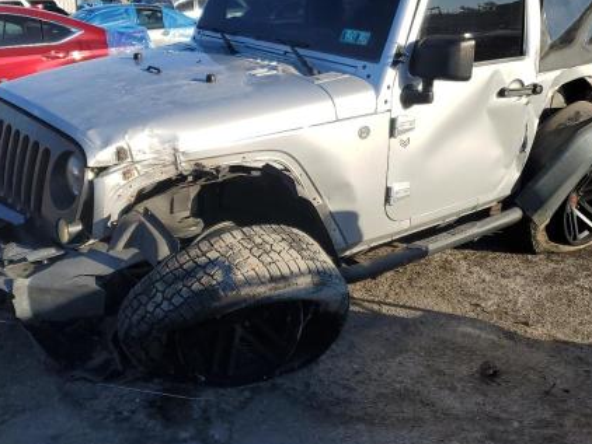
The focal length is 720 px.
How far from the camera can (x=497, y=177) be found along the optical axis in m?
4.32

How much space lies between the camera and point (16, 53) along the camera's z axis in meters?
7.92

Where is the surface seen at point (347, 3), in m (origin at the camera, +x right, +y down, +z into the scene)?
(0.27, -1.15, 3.76)

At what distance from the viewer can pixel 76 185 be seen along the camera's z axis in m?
2.98

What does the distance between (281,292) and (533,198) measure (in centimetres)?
212

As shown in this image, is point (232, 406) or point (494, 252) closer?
point (232, 406)

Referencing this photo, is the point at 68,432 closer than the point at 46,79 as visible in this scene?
Yes

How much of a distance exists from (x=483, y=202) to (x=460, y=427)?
160 cm

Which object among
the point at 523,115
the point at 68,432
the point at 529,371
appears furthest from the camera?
the point at 523,115

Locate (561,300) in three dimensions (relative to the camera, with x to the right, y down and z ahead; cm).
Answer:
(158, 47, 438)

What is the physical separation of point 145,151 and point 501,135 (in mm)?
2201

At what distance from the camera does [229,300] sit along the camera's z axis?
282 cm

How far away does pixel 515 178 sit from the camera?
447 centimetres

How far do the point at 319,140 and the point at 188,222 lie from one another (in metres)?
0.71

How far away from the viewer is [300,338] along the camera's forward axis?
3.35m

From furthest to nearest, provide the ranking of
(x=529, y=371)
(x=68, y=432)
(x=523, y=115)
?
(x=523, y=115)
(x=529, y=371)
(x=68, y=432)

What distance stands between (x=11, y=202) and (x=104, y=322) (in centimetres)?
76

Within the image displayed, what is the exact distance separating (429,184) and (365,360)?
3.30 ft

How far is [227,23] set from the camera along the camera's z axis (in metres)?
4.43

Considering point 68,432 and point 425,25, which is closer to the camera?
point 68,432

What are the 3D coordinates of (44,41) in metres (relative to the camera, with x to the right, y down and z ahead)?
(-2.90, -2.09, 8.19)

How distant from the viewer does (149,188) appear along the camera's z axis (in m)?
3.04

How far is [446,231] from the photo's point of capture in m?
4.16
